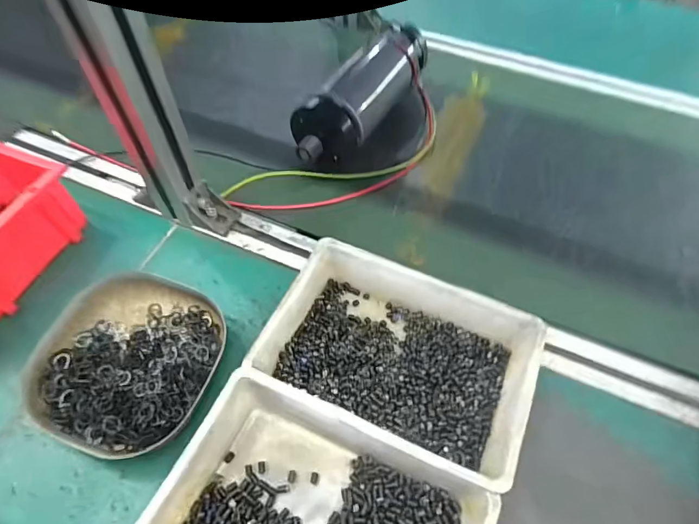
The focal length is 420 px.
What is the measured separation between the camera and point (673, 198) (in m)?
0.496

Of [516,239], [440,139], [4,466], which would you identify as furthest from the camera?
[440,139]

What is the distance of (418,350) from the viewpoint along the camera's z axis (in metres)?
0.375

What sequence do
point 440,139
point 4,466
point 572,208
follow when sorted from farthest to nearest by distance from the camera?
point 440,139
point 572,208
point 4,466

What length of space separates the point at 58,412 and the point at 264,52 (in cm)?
59.0

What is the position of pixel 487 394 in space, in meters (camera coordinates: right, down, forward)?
(0.114, 0.109, 0.350)

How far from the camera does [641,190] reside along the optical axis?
50.6 centimetres

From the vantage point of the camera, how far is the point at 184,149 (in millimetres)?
401

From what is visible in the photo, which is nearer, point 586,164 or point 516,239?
point 516,239

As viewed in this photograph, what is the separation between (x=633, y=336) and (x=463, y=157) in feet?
0.889

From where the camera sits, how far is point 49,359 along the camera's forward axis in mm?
360

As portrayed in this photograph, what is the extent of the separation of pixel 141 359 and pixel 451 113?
0.470 m

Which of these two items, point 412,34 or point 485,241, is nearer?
point 485,241

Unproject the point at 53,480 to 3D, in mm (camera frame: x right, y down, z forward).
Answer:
(-229, 169, 329)

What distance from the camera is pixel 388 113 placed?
1.793 ft

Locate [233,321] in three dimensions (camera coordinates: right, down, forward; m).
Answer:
(-0.111, 0.056, 0.403)

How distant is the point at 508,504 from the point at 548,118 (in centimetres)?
48.3

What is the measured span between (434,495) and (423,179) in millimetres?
330

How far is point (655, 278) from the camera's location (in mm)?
437

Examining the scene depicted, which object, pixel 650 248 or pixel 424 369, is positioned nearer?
pixel 424 369

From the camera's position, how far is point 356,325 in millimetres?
393

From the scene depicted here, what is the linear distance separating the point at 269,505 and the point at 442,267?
0.265 metres

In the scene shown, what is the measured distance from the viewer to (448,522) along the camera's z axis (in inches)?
11.83
